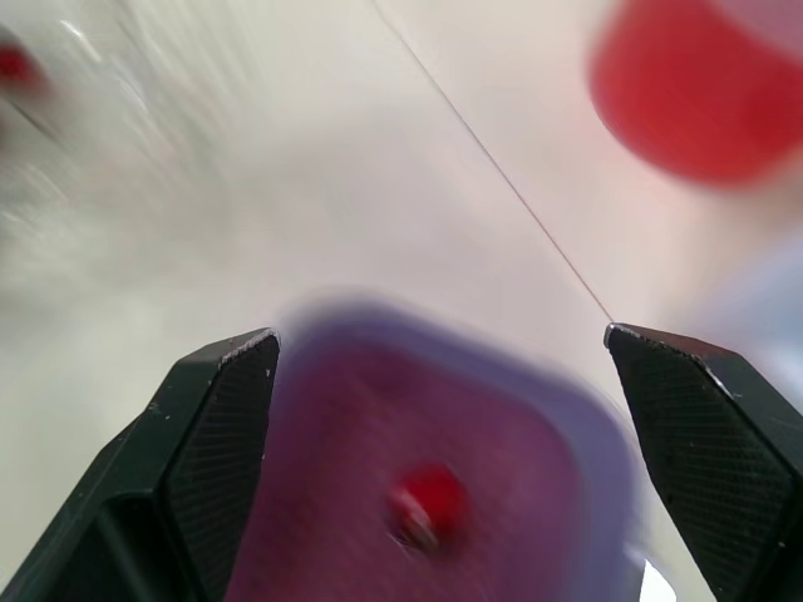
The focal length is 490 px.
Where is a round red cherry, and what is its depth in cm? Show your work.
Position in the image: (428, 501)
Edges: (429, 464), (429, 549)
Span in pixels = 549 - 464 = 85 px
Real span: about 3.2 cm
Depth = focal length * real span / span in pixels = 490 * 3.2 / 85 = 18.4 cm
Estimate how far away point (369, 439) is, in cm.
20.5
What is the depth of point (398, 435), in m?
0.21
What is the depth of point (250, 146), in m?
0.28
